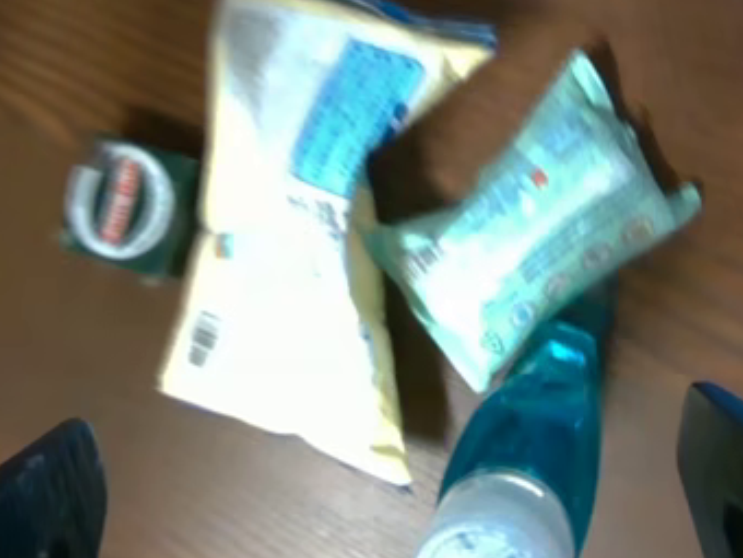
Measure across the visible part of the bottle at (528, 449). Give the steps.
Real size: about 3.6 cm
Edges: (466, 429), (597, 471)
Size in the image = sqrt((597 - 466)^2 + (471 - 429)^2) = 138 px
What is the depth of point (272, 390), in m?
0.292
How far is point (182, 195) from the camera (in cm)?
34.3
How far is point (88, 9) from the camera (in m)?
0.393
